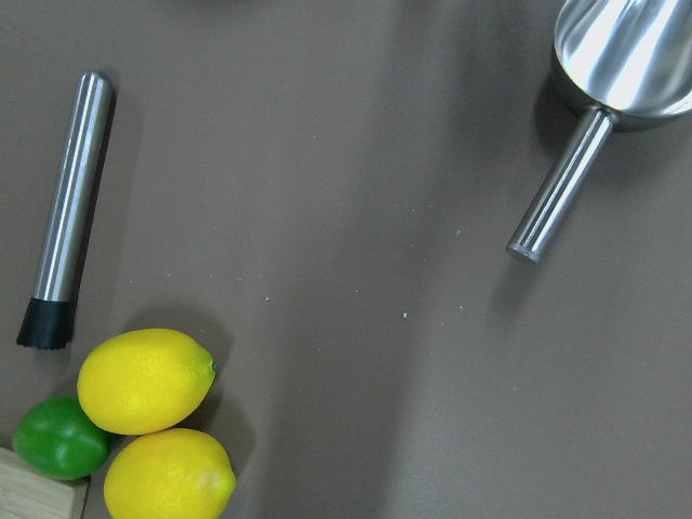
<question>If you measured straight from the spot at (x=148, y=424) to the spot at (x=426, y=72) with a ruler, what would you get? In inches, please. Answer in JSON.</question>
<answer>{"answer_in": 11.6}</answer>
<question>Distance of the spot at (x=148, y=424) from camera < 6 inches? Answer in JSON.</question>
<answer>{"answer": false}</answer>
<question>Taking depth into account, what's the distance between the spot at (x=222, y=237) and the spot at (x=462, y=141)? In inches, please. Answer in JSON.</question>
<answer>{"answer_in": 7.2}</answer>
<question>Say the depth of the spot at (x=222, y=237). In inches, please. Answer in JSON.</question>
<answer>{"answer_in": 14.3}</answer>
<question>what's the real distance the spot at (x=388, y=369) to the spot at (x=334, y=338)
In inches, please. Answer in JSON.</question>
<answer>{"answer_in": 1.7}</answer>
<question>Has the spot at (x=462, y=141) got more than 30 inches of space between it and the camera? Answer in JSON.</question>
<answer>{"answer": false}</answer>
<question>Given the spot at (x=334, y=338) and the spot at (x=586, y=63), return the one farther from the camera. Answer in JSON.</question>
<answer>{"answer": "spot at (x=334, y=338)"}</answer>
